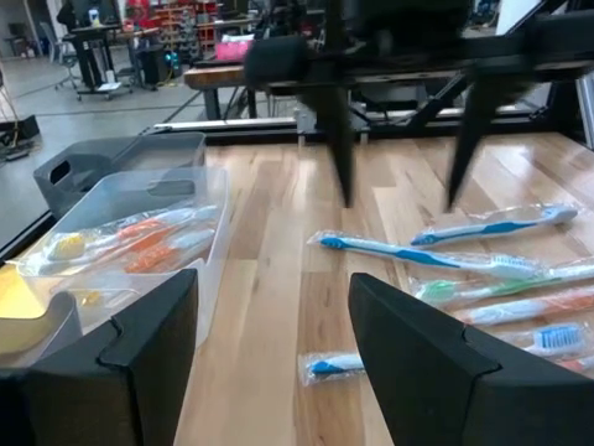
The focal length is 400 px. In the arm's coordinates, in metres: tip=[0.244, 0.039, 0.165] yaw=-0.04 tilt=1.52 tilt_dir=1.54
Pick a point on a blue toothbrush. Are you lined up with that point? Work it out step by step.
Blue toothbrush: at (557, 214)
Where the gripper would land, going straight down: below the picture
Error right in the picture ≈ 0.311 m
Error up in the picture ≈ 0.300 m
Picture right, in the arm's axes = (cos(yaw), sin(yaw)) = (cos(-0.04), sin(-0.04)) = (0.999, -0.040)
Picture up, in the arm's axes = (-sin(yaw), cos(yaw)) = (0.040, 0.999)
Move = error right · picture right + error up · picture up = 0.311 · (0.999, -0.040) + 0.300 · (0.040, 0.999) = (0.323, 0.287) m
Goal = tip + move = (0.244, 0.039) + (0.323, 0.287) = (0.567, 0.326) m
Distance to move = √(0.323² + 0.287²) = 0.432 m
Lined up (within 0.02 m)? 0.432 ≥ 0.02, so no
